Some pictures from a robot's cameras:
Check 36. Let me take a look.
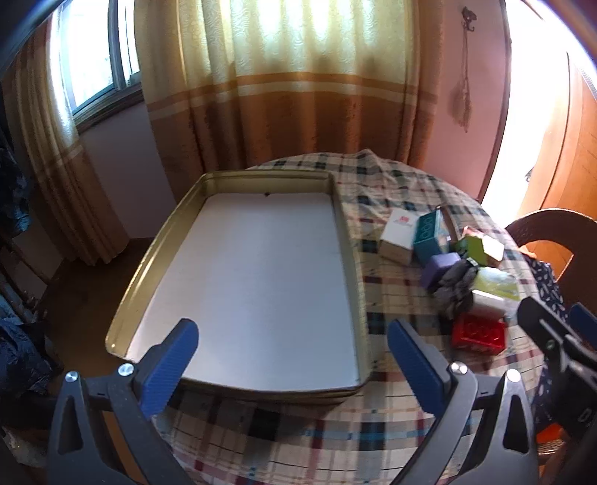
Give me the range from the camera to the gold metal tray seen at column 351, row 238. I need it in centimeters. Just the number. 20.1
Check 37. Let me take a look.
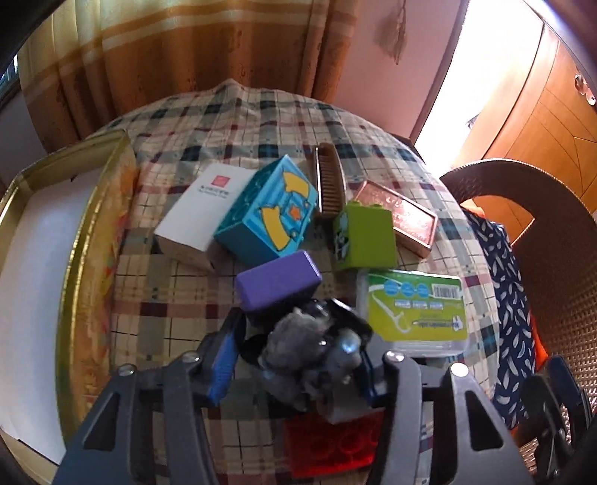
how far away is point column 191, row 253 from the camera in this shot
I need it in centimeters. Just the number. 12.7
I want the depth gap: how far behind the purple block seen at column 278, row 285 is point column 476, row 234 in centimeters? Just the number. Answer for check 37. 17.9
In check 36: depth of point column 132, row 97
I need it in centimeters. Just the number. 57.2
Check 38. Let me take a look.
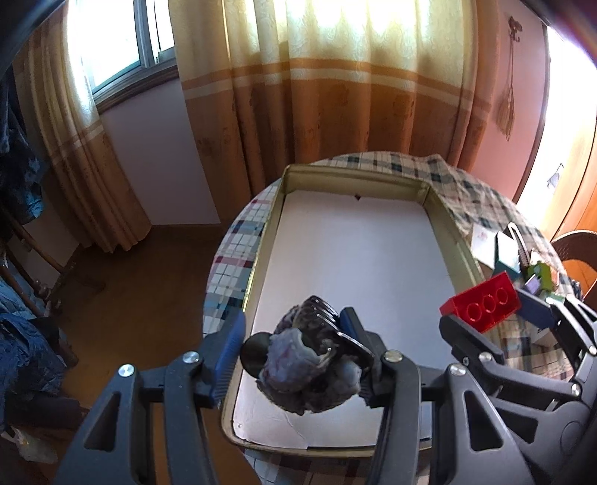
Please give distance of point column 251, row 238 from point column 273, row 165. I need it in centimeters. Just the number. 53.3
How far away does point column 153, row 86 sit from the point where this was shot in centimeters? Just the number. 56.3
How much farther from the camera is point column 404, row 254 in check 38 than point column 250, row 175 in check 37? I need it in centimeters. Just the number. 7.2
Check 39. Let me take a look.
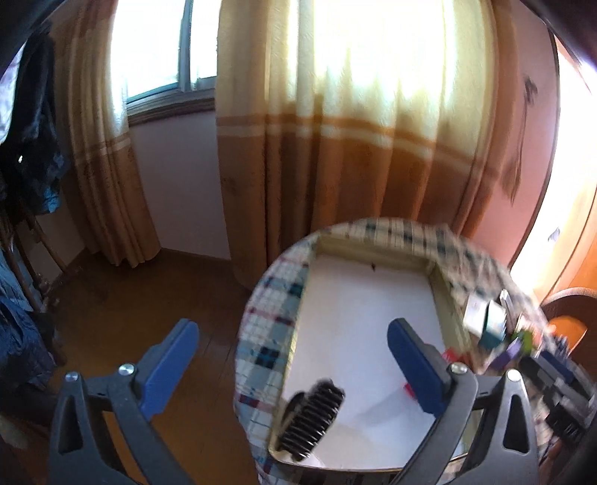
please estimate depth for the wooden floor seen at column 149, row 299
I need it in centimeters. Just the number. 97.2
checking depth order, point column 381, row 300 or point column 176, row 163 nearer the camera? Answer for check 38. point column 381, row 300
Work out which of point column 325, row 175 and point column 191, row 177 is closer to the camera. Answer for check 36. point column 325, row 175
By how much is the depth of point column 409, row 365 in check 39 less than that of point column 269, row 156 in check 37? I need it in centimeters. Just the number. 12.8
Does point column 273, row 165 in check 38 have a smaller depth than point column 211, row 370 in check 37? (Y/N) N
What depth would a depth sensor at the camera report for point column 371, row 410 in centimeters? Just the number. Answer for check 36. 13.9
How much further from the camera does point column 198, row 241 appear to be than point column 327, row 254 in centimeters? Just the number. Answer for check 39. 76.8
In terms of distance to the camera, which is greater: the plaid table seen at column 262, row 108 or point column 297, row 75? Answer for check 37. point column 297, row 75
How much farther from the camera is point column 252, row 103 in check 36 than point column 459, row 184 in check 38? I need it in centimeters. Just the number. 22.9
